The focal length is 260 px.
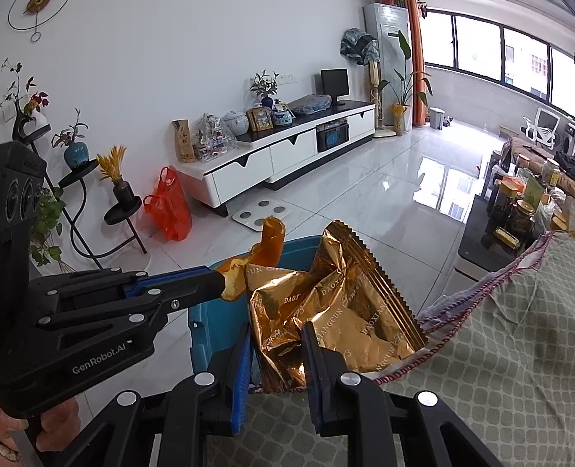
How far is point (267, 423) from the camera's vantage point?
4.22 inches

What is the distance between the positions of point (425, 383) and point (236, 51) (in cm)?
201.9

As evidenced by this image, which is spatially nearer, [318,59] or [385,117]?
[318,59]

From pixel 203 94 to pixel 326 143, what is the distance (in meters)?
1.032

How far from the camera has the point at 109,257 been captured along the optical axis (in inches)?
52.51

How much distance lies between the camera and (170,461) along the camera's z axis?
35 mm

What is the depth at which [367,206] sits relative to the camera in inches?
62.37

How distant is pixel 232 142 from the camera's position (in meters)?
1.589

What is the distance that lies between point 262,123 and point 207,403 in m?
1.820

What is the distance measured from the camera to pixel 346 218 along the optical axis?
149.8 centimetres

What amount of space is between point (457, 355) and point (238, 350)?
127 millimetres

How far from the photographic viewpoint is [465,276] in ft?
2.057

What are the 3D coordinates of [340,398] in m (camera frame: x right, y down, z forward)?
(0.017, 0.050, 0.066)

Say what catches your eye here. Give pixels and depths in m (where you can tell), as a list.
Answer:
- peel [269,244]: 0.174 m
- green patterned cloth [489,353]
- bin [212,324]
- gold wrapper [333,306]: 0.128 m

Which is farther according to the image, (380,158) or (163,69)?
(380,158)

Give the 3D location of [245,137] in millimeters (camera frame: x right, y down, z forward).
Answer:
(-272, -649, 1629)

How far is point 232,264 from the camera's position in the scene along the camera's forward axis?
17.1 centimetres

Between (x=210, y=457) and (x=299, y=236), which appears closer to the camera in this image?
(x=210, y=457)
